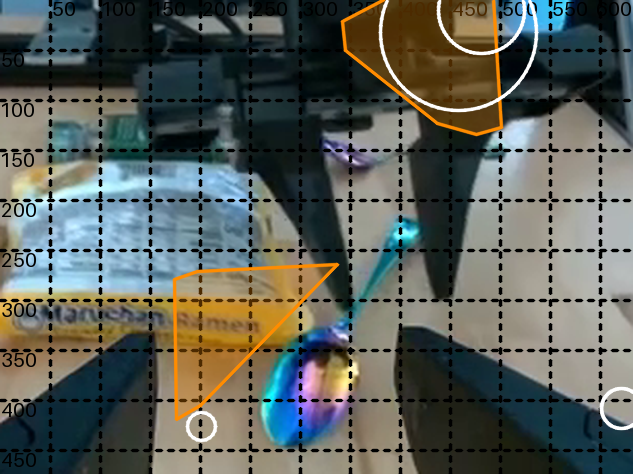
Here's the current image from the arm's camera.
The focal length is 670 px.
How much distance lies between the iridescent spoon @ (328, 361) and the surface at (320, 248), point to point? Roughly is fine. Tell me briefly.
Roughly 5 cm.
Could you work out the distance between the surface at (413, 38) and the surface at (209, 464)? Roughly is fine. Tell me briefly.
Around 18 cm, point to point.
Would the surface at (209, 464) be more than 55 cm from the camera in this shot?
No
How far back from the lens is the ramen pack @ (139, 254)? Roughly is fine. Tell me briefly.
Approximately 28 cm.
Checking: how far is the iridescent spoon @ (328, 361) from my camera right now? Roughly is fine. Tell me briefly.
27 cm from the camera.
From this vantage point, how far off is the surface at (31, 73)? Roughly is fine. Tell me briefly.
About 50 cm from the camera.
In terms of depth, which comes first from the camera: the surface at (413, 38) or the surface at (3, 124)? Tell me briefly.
That's the surface at (413, 38).
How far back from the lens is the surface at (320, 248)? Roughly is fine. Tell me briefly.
It's roughly 25 cm from the lens.
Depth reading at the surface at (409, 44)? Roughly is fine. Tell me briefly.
Around 25 cm.
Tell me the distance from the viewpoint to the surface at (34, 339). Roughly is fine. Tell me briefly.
Roughly 29 cm from the viewpoint.
